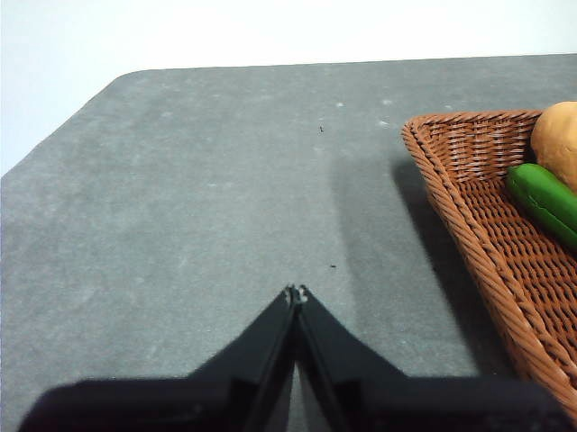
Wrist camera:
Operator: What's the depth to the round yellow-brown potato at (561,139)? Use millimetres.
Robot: 315
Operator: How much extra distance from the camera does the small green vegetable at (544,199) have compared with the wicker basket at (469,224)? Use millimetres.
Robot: 60
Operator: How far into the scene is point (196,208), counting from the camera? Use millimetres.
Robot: 371
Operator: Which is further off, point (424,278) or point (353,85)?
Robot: point (353,85)
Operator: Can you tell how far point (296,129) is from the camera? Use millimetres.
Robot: 504
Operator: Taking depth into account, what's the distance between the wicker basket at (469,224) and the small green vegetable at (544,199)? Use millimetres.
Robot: 102
